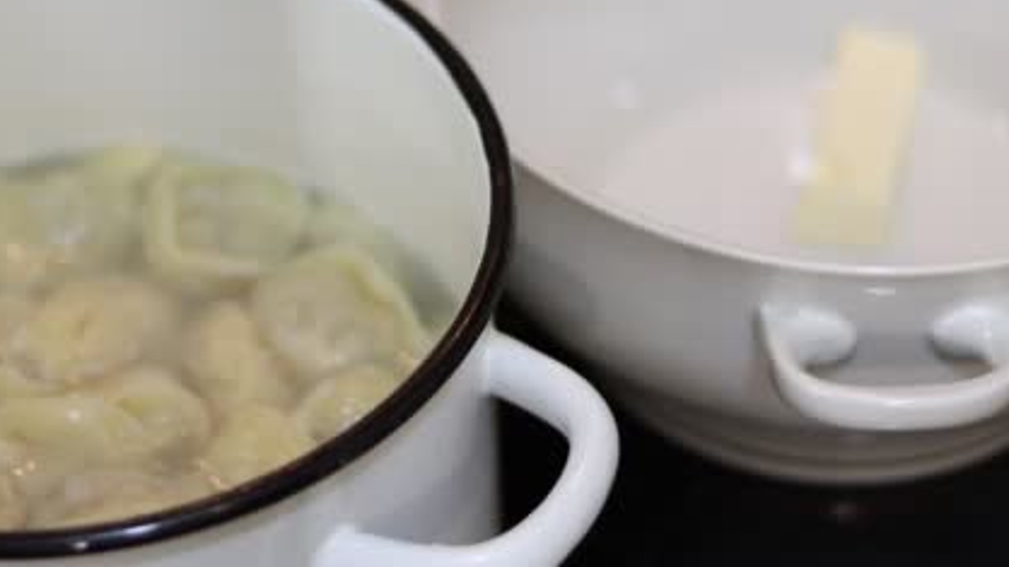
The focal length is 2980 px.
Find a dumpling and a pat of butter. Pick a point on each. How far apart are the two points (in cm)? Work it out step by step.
Dumpling: at (32, 228), depth ≈ 66.5 cm
Pat of butter: at (860, 141), depth ≈ 76.1 cm
Gap in the image plane ≈ 19.6 cm
Depth gap = 76.1 − 66.5 = 9.6 cm
Straight-line distance = √(gap in the image plane² + depth gap²) = √(19.6² + 9.6²) = 21.8 cm
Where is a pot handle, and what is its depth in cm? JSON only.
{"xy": [899, 404], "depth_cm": 60.0}
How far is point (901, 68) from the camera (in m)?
0.775
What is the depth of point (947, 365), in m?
0.635
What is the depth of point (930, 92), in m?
0.794
